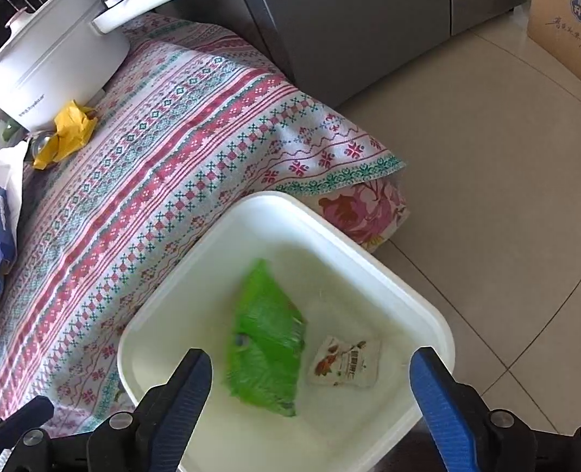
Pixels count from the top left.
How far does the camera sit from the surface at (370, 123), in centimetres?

60.4 cm

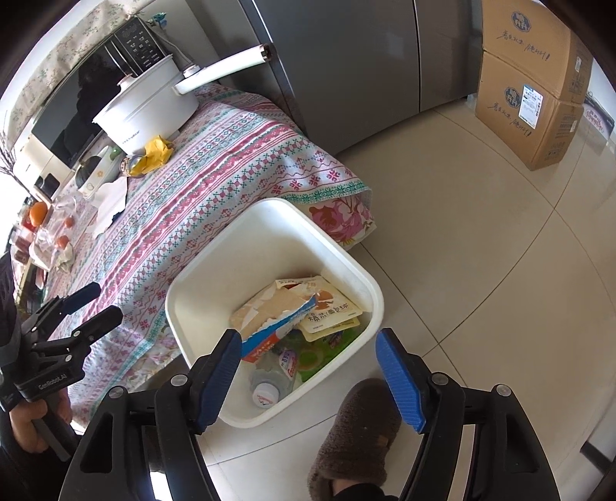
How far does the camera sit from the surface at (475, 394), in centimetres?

6.4 cm

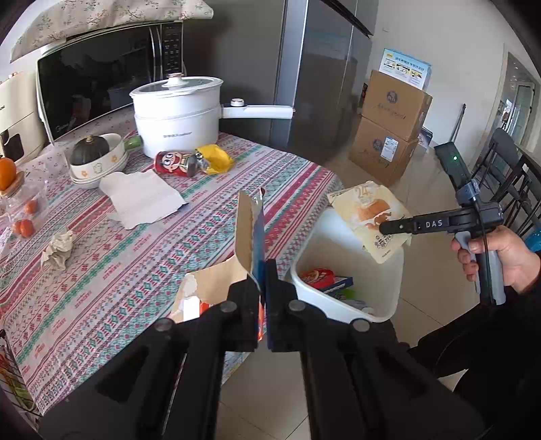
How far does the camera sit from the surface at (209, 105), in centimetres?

41.5 cm

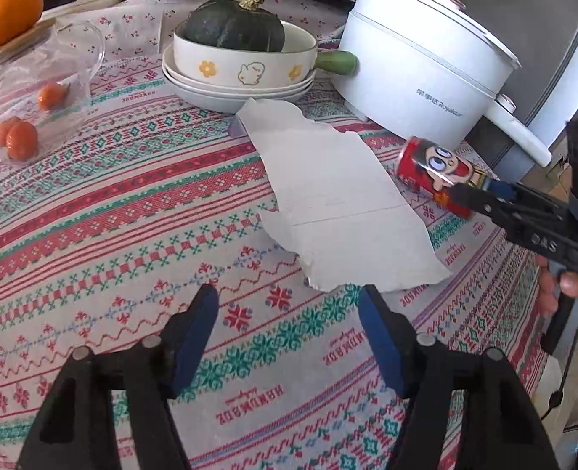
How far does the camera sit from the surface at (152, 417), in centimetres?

4.4 cm

